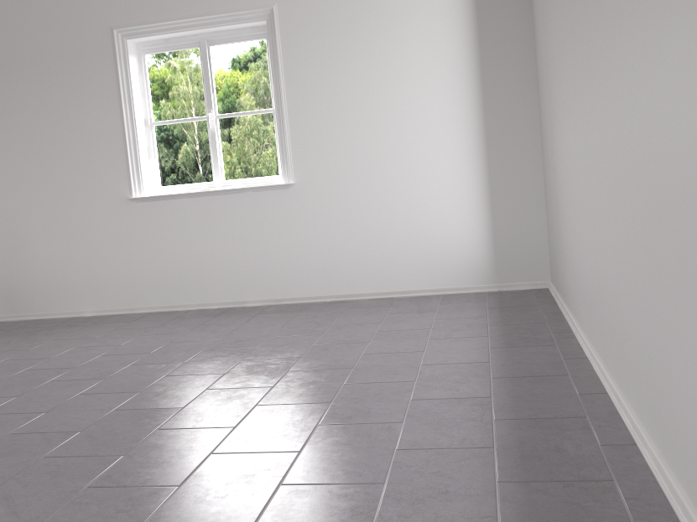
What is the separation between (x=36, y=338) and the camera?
4.85 metres

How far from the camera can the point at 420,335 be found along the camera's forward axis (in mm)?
3911

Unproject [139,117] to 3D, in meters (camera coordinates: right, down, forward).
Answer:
(-1.55, -1.06, 5.47)

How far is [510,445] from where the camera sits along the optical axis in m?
2.28

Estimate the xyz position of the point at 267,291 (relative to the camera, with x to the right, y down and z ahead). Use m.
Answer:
(-0.58, 0.22, 5.36)

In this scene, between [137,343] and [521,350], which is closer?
[521,350]

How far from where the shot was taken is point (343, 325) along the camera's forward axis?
14.3 ft

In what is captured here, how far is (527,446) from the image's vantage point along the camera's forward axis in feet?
7.42

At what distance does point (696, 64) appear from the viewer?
1.38m

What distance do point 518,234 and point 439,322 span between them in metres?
1.14

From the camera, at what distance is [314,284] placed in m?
5.29

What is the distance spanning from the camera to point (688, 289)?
1571 mm

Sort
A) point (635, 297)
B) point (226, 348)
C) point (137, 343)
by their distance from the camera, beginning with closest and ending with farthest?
point (635, 297) → point (226, 348) → point (137, 343)

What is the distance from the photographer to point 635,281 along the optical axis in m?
2.13

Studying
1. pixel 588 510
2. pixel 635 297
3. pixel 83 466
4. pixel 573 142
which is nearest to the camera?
pixel 588 510

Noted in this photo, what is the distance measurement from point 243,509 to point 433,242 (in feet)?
10.9

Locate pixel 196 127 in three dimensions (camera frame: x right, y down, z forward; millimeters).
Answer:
(-1133, -995, 5517)

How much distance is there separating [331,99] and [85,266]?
2.24m

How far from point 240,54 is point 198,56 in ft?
1.06

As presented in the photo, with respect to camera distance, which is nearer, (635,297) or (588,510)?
(588,510)

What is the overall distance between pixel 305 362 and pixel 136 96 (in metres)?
2.87

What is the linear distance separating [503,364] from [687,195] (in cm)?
179

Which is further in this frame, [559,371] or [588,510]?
[559,371]
